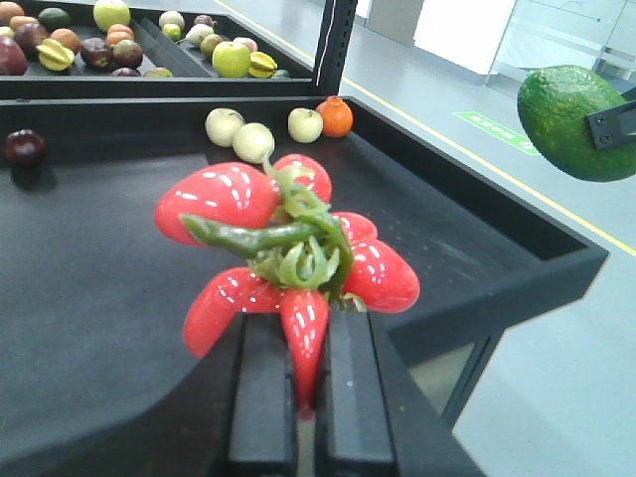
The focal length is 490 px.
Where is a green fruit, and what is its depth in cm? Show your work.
Location: (557, 96)
Edges: (561, 65), (589, 180)
Size in the image = √((589 − 561)² + (180 − 65)²) = 118 px
Physical size ≈ 7.1 cm
Distance = focal length × physical size ÷ size in the image = 490 × 7.1 ÷ 118 = 29.5 cm
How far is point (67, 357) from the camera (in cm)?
52.3
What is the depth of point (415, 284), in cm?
15.6
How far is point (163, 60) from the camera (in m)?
1.371
